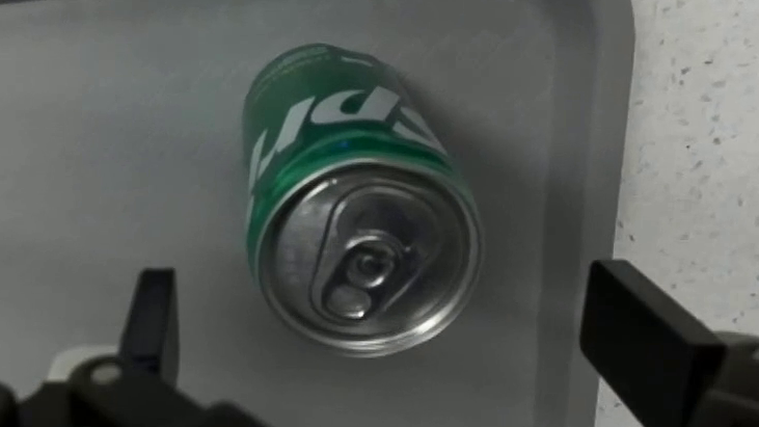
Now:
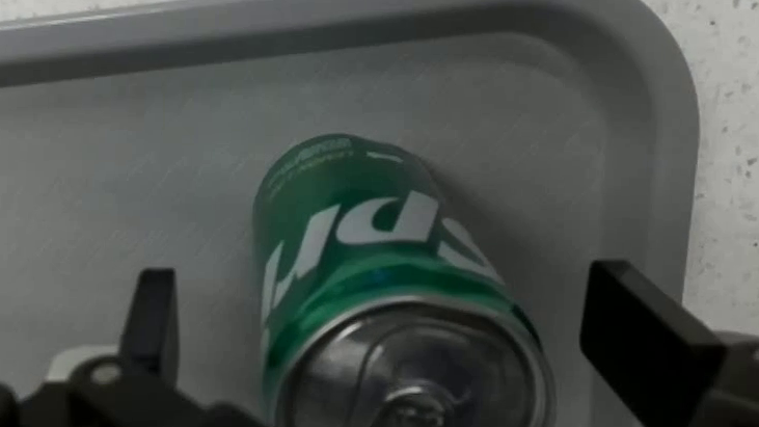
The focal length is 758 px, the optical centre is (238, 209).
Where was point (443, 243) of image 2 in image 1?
[398, 122]
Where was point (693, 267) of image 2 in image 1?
[631, 166]
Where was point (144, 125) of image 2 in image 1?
[145, 37]
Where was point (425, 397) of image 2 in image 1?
[379, 244]
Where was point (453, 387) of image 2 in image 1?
[402, 236]
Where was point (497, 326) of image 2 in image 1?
[439, 186]
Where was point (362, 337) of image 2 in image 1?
[329, 194]
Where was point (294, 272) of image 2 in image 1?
[275, 149]
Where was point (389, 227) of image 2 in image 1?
[355, 110]
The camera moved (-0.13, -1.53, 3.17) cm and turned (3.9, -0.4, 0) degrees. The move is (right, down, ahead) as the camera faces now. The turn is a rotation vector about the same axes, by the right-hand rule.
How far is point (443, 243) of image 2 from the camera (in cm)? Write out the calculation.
In image 1: (398, 122)
Lens distortion: small
Without the rotation = (398, 122) rotated by (-3.9, 0.4, 0) degrees = (403, 174)
Shift in y = 174 - 243 = -69 px
Pixels from centre = 174 - 209 = -35 px
Depth = (focal length * move down - pixels from centre * move ahead) / shift = (758 * (-1.53) - (-35) * 3.17) / (-69) = (-1159.74 - (-110.95)) / (-69) = -1048.79 / (-69) = 15.2 cm
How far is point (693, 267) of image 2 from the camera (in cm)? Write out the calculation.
In image 1: (631, 166)
Lens distortion: small
Without the rotation = (631, 166) rotated by (-3.9, 0.4, 0) degrees = (637, 218)
Shift in x = 637 - 693 = -56 px
Pixels from centre = 637 - 238 = 399 px
Depth = (focal length * move right - pixels from centre * move ahead) / shift = (758 * (-0.13) - 399 * 3.17) / (-56) = (-98.54 - 1264.83) / (-56) = -1363.37 / (-56) = 24.3 cm
